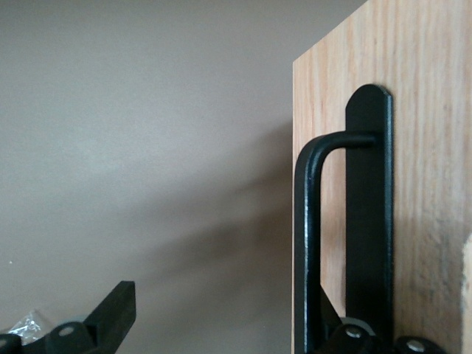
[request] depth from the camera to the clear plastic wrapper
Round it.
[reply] About 13 inches from the camera.
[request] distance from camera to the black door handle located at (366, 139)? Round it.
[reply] 5 inches or so.
